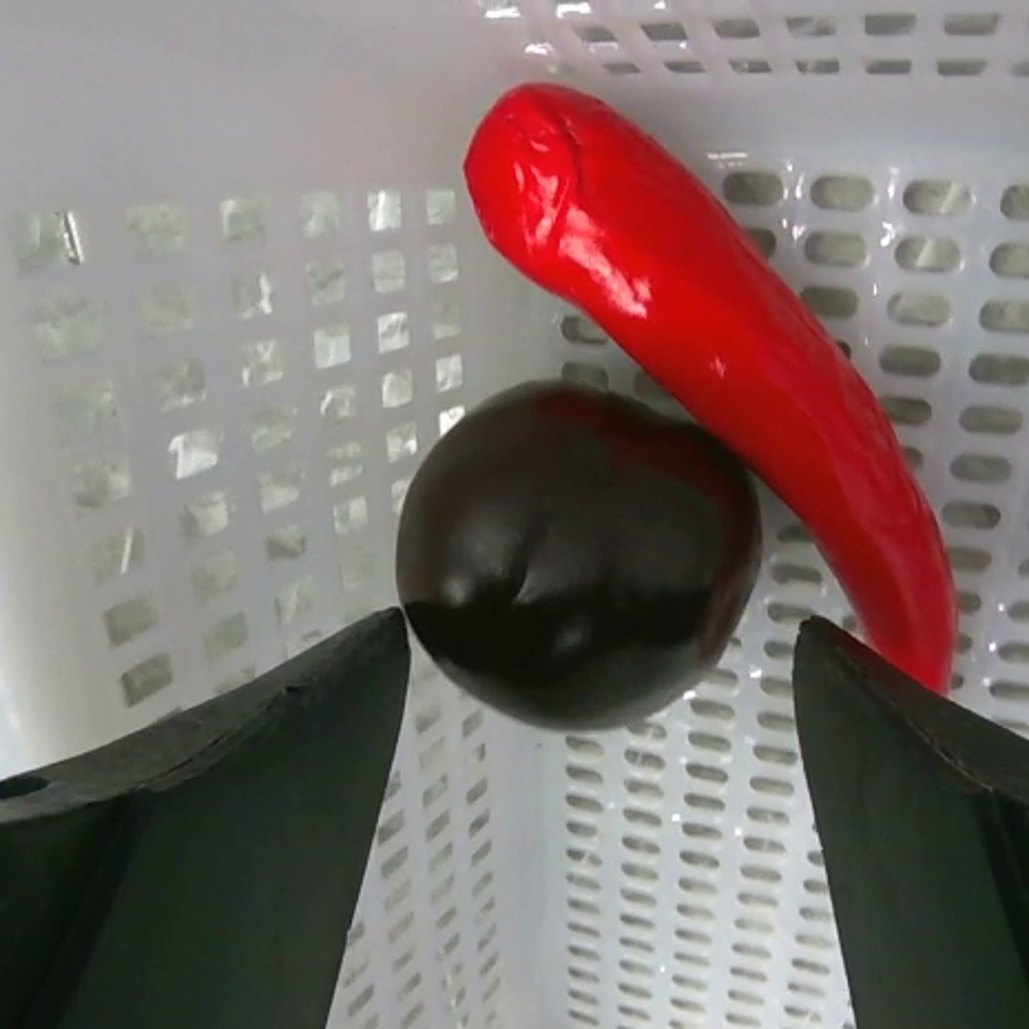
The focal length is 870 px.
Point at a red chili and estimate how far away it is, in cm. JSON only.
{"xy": [580, 198], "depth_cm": 13.4}
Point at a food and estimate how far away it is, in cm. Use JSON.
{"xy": [580, 529], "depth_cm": 13.4}
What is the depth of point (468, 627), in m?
0.139
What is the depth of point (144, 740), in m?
0.090
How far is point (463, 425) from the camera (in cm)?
15.0
